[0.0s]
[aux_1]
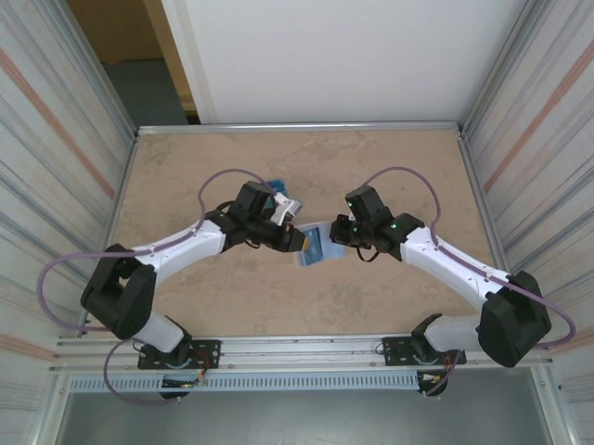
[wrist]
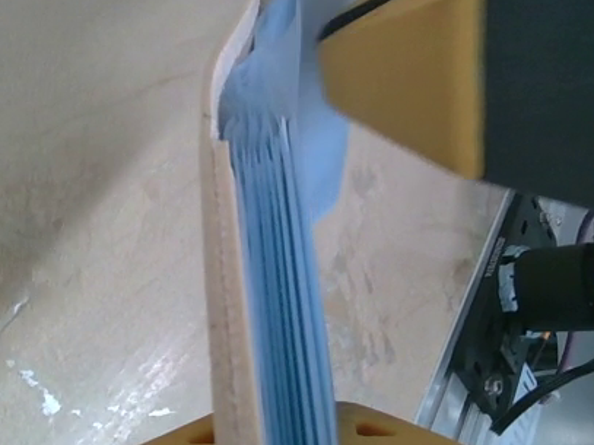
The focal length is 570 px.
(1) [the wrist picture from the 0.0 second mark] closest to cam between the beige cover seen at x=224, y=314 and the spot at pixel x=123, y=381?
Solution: beige cover seen at x=224, y=314
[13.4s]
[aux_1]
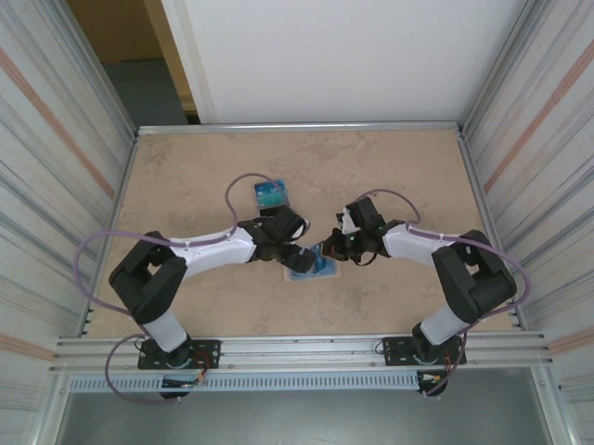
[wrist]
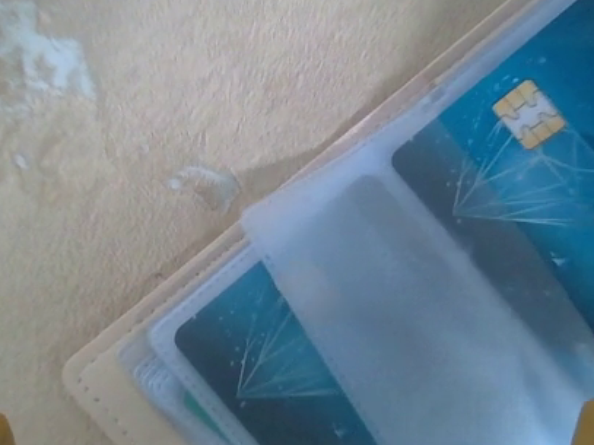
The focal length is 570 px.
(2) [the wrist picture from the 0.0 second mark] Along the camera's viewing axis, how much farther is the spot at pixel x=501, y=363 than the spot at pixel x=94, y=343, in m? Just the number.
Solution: 0.192
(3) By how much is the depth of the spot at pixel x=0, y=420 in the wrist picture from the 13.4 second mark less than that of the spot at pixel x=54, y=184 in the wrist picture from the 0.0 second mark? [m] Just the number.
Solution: 0.115
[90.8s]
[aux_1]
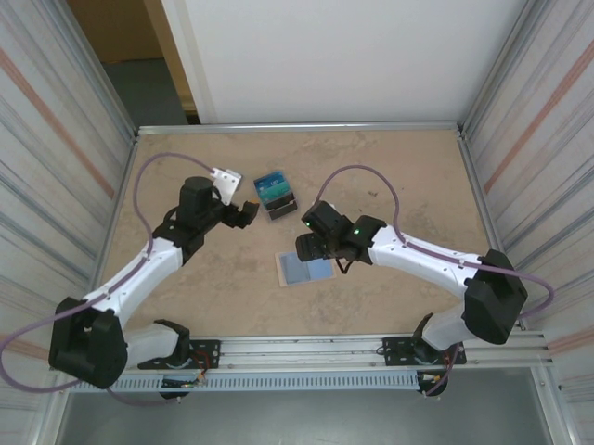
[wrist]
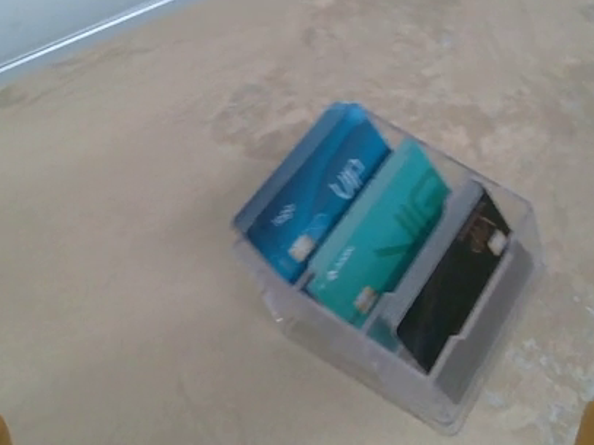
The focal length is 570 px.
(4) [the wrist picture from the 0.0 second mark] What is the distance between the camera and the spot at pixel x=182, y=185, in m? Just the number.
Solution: 0.247
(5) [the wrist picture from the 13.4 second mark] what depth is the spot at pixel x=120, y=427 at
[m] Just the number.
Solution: 0.123
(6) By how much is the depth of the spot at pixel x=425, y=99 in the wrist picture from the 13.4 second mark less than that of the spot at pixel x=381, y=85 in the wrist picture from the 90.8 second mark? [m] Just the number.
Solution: 0.261
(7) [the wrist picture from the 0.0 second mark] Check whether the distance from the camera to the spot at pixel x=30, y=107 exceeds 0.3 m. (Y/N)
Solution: N.
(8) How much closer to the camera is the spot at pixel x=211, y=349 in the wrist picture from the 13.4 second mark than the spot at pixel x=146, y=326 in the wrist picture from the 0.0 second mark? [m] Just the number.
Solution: 0.105
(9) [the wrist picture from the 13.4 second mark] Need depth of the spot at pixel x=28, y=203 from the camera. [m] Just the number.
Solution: 0.121
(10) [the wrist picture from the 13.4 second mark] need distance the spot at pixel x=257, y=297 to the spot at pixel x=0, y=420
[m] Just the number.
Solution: 0.053
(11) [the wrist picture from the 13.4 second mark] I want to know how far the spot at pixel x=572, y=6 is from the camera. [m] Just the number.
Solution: 0.124
